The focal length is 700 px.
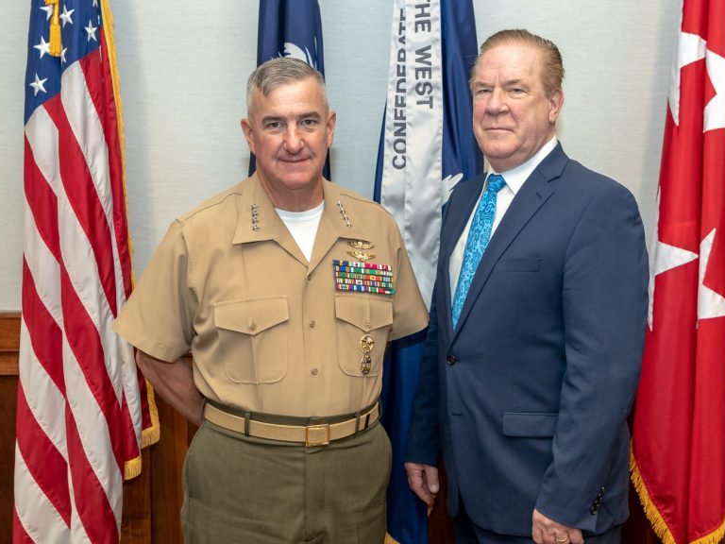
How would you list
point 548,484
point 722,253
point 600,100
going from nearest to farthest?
point 548,484, point 722,253, point 600,100

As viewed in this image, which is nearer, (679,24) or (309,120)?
(309,120)

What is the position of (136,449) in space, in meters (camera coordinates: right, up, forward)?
(-0.68, -0.53, 2.13)

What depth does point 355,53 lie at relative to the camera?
2221mm

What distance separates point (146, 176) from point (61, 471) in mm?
928

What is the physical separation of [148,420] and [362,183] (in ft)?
3.28

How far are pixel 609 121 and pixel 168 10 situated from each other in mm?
1433

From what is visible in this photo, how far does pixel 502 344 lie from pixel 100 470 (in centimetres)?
126

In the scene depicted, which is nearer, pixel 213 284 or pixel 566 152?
pixel 213 284

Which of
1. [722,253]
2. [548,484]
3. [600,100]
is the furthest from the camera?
[600,100]

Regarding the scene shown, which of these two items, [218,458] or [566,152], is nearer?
[218,458]

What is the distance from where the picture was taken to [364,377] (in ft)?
5.20

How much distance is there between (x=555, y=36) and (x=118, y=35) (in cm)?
137

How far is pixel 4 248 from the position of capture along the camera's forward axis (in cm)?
229

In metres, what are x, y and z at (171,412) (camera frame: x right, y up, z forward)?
(-0.62, -0.45, 2.29)

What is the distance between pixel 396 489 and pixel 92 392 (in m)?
0.91

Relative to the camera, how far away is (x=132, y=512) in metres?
2.33

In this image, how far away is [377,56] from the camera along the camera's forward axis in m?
2.22

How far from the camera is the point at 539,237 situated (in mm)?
1422

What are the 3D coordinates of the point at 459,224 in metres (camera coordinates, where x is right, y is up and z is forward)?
(0.23, 0.11, 1.65)

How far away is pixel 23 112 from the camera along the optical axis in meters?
2.25

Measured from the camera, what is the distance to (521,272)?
143 centimetres

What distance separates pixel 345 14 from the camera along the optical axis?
221 centimetres
